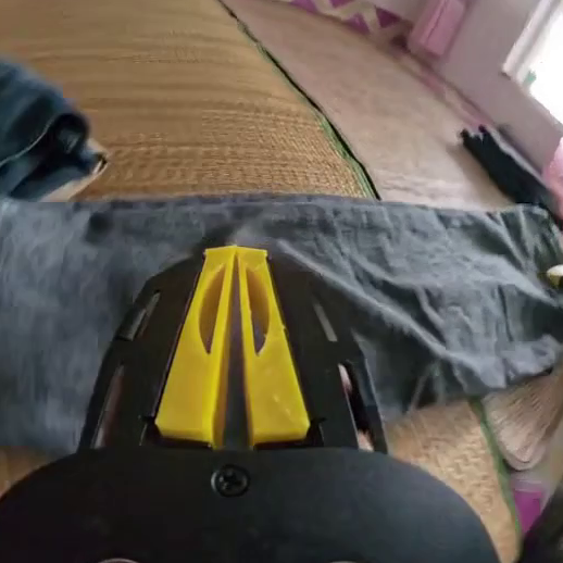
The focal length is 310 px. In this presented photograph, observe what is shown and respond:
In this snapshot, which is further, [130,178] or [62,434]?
[130,178]

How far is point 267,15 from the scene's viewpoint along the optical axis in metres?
1.257

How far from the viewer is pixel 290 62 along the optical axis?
2.881 feet

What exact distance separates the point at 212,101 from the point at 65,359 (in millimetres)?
552

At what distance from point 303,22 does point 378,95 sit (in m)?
0.948

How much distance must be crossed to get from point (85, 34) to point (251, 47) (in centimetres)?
54.0

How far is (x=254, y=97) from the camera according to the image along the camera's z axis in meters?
0.628

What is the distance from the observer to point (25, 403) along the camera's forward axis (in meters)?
0.196

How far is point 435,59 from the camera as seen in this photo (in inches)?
90.98

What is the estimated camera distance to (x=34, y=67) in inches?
16.39

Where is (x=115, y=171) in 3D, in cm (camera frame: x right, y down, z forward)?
(-23.2, -15.3, 37.1)

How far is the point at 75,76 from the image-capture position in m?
0.449

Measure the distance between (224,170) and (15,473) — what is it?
0.470m

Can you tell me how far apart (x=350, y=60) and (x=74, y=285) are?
5.052 feet

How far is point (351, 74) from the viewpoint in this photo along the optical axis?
42.46 inches

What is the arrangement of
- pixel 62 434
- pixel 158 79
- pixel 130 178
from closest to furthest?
pixel 62 434
pixel 130 178
pixel 158 79

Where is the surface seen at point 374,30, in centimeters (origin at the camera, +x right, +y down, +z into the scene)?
(98.2, -232.8, 225.9)

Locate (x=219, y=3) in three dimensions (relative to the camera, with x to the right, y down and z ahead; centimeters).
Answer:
(-27.0, -139.0, 111.8)

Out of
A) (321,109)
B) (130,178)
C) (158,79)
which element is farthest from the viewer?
(321,109)

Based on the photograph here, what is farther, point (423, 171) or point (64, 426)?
point (423, 171)

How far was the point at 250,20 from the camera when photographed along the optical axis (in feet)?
3.560

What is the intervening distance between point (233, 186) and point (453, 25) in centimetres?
315.1

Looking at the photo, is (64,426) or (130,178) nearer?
(64,426)
